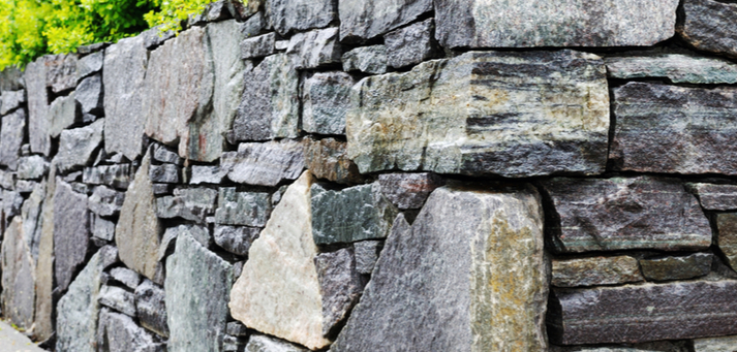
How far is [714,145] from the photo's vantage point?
2096 mm

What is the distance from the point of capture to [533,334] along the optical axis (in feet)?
6.52

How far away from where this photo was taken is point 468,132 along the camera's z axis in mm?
2009

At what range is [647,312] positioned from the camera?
6.73ft

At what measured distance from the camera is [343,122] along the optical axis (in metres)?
2.56

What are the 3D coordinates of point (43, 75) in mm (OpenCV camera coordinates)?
(-2236, -690, 5391)

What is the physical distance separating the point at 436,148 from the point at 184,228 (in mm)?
1901

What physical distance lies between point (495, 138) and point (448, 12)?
0.38 metres

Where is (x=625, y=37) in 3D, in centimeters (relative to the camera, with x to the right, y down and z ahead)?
(70, -37, 206)

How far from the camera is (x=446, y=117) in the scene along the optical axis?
2098mm

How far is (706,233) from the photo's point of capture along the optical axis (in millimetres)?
2095

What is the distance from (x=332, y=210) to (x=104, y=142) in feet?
8.13

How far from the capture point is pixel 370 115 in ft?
7.81

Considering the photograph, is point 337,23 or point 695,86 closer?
point 695,86

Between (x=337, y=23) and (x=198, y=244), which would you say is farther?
(x=198, y=244)

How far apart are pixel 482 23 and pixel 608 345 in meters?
0.93

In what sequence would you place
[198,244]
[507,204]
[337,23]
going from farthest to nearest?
[198,244]
[337,23]
[507,204]

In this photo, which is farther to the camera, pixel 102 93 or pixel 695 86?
pixel 102 93

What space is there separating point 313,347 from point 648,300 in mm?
1127

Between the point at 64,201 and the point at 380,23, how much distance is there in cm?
337

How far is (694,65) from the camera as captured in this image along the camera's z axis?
6.91ft

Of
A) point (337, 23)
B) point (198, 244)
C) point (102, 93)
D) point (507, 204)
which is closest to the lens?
point (507, 204)

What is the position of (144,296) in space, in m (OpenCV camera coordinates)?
(-1.16, 0.63, 4.03)
